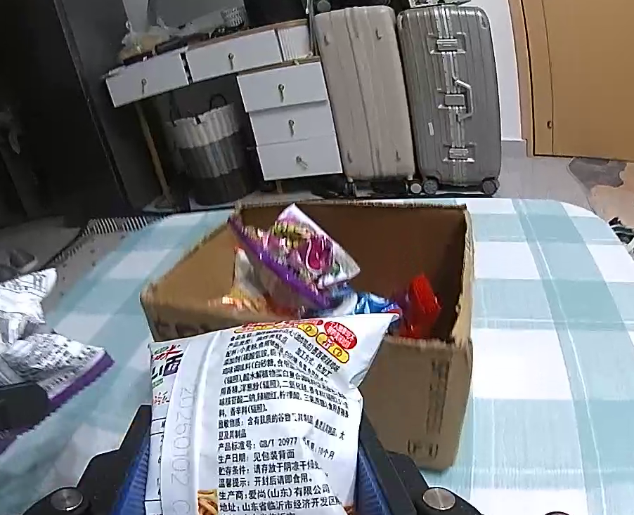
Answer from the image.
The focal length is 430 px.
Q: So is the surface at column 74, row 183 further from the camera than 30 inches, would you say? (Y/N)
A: Y
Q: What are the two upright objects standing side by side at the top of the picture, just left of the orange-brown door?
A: Two suitcases
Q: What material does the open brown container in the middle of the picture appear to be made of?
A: Cardboard
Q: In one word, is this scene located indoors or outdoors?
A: Indoors
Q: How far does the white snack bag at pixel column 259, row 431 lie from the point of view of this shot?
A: 3.3 inches
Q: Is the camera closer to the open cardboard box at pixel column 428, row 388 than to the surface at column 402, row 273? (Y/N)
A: Y
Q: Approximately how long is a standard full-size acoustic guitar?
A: About one metre
